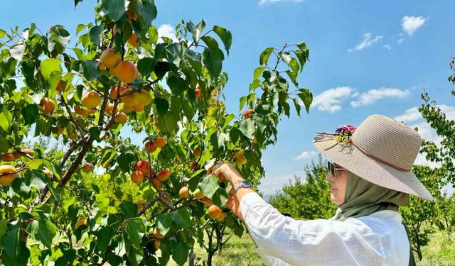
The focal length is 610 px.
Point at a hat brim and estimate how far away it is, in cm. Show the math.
Pixel: (370, 167)
Edges: (313, 140), (432, 198)
Apparent size = √((432 − 313)² + (198 − 140)²) = 132 px
Actual size ≈ 39.1 cm
Distance from the camera = focal length × actual size / apparent size = 610 × 39.1 / 132 = 180.7 cm
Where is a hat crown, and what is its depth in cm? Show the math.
Pixel: (388, 140)
Edges: (357, 127), (417, 154)
Apparent size = √((417 − 357)² + (154 − 127)²) = 66 px
Actual size ≈ 19.6 cm
Distance from the camera = focal length × actual size / apparent size = 610 × 19.6 / 66 = 181.2 cm
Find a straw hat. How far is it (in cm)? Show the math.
Pixel: (377, 154)
Edges: (321, 133), (432, 196)
Apparent size = √((432 − 321)² + (196 − 133)²) = 128 px
Actual size ≈ 38.2 cm
Distance from the camera = focal length × actual size / apparent size = 610 × 38.2 / 128 = 182.0 cm
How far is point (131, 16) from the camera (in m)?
1.67
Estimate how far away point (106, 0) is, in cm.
156.7
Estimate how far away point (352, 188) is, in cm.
183.1
